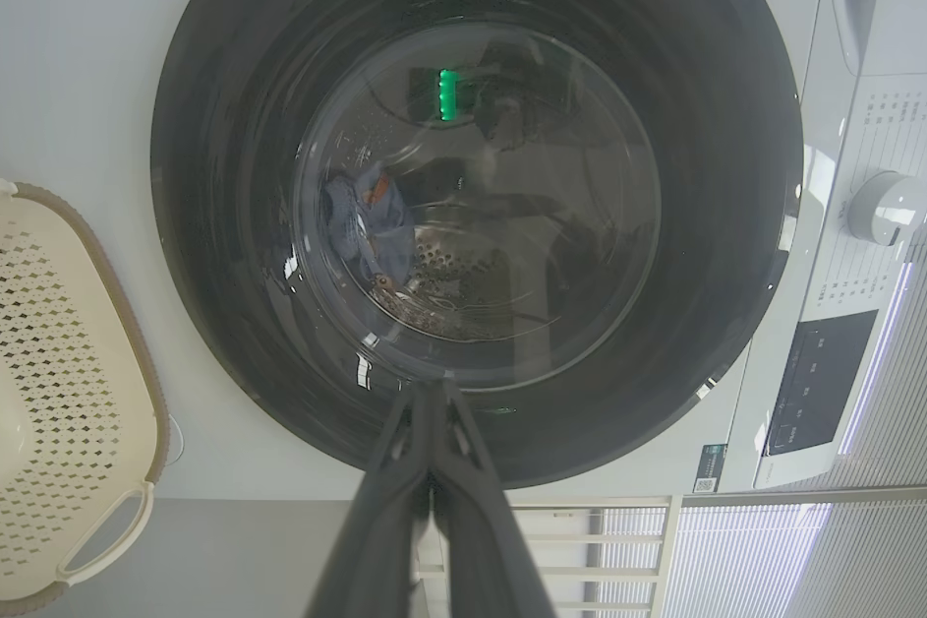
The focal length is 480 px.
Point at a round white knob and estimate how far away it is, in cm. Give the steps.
Location: (887, 212)
Edge pixels: (853, 198), (923, 219)
Size in pixels = √((923 − 853)² + (219 − 198)²) = 73 px
Real size ≈ 5.8 cm
Distance from the camera = focal length × real size / size in pixels = 480 × 5.8 / 73 = 38.1 cm
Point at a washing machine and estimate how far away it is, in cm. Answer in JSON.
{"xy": [489, 177], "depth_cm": 39.7}
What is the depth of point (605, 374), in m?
0.43
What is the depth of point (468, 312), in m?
0.45
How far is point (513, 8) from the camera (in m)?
0.34
